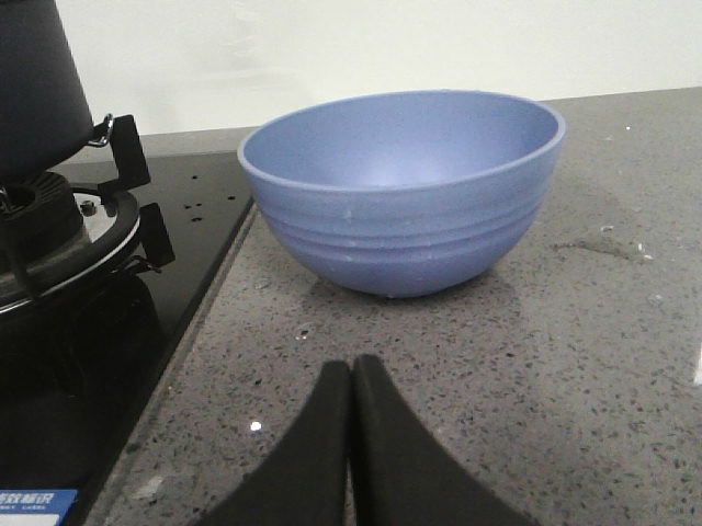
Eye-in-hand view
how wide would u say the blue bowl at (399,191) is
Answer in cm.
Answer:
roughly 12.1 centimetres
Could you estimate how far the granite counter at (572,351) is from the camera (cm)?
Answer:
roughly 21.7 centimetres
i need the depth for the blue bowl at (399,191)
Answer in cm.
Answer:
roughly 19.0 centimetres
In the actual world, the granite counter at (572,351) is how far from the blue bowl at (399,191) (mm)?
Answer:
roughly 98 millimetres
